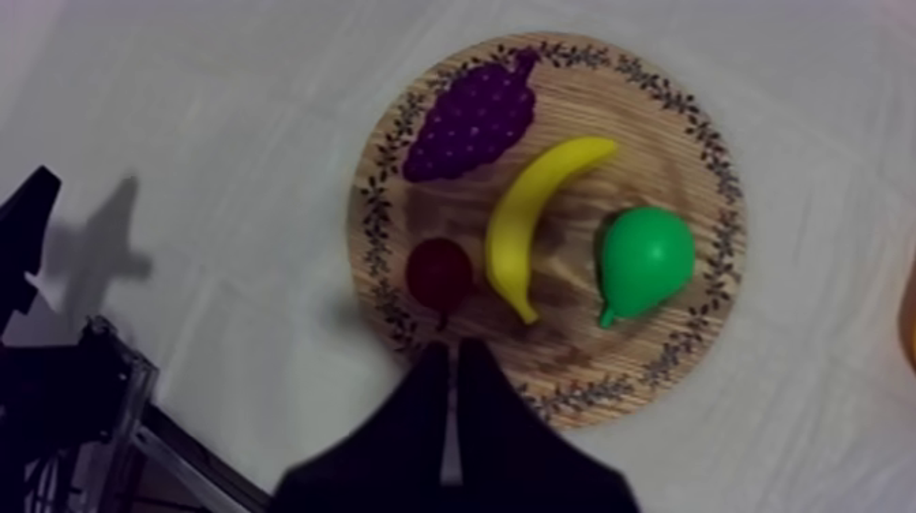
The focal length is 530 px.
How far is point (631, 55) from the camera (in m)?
0.392
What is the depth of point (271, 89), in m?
0.429
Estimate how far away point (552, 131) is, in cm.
40.2
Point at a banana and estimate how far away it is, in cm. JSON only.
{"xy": [509, 232], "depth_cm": 36.4}
